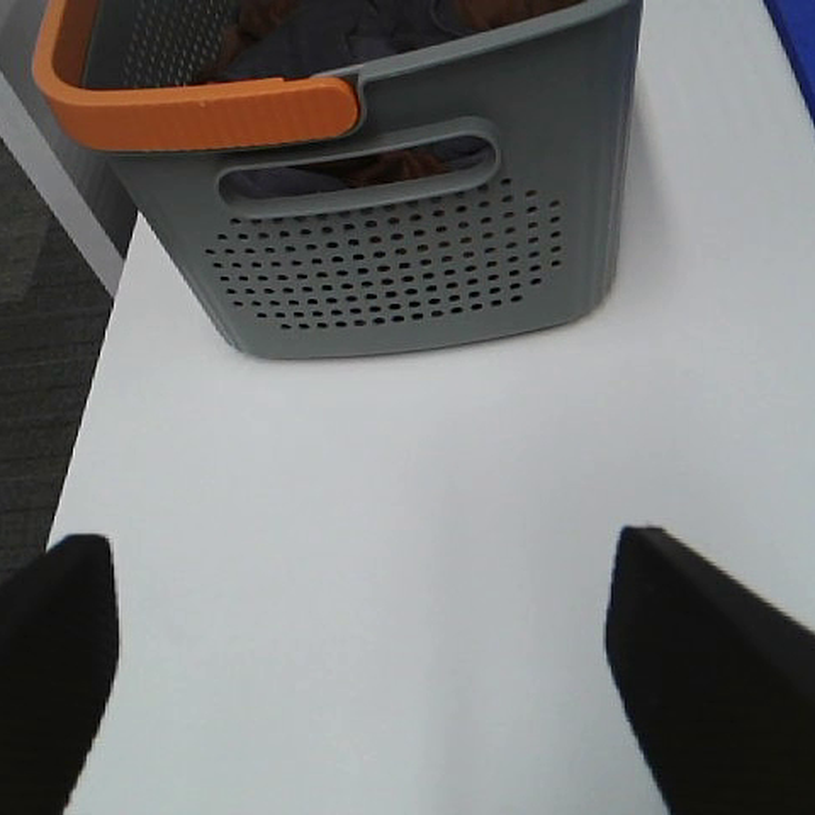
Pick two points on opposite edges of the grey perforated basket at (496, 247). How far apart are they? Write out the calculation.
Actual size ~ 21.9 cm
Opposite edges: (182, 272), (625, 147)
Apparent size = sqrt((625 - 182)**2 + (272 - 147)**2) = 460 px
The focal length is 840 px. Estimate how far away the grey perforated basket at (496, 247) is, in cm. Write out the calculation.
Depth = focal length * actual size / apparent size = 840 * 21.9 / 460 = 40.0 cm
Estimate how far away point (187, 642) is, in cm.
39.9
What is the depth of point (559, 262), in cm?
41.1
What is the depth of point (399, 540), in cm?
40.6
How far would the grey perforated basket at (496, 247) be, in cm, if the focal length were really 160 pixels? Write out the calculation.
Depth = focal length * actual size / apparent size = 160 * 21.9 / 460 = 7.6 cm
